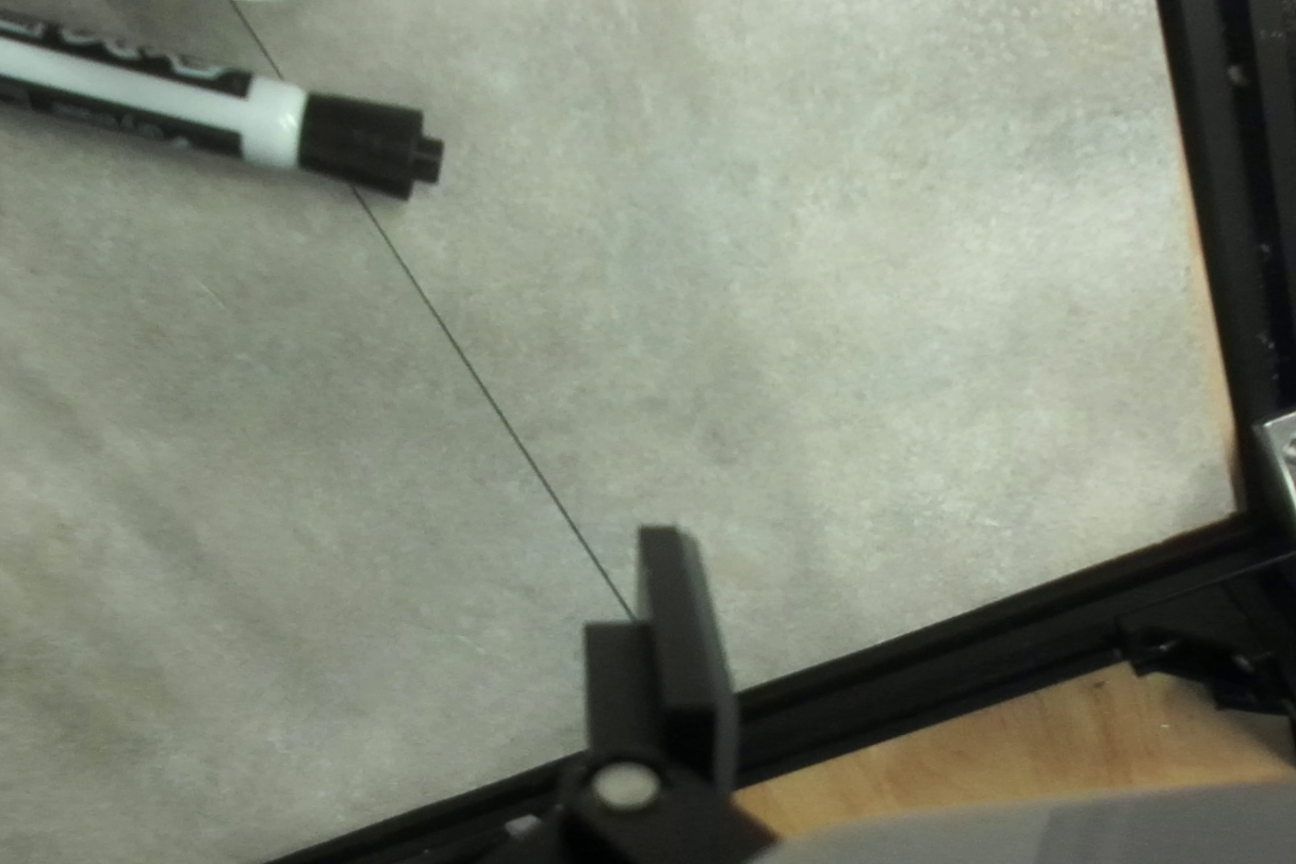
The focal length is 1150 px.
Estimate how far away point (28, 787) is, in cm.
35.9
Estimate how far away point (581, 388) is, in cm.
27.6
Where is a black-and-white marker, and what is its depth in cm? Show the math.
Pixel: (100, 70)
Edge pixels: (101, 127), (121, 43)
Apparent size = sqrt((121 - 101)^2 + (127 - 43)^2) = 86 px
Physical size: about 1.6 cm
Distance from the camera = focal length * physical size / apparent size = 1150 * 1.6 / 86 = 21.4 cm
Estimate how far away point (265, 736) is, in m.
0.347
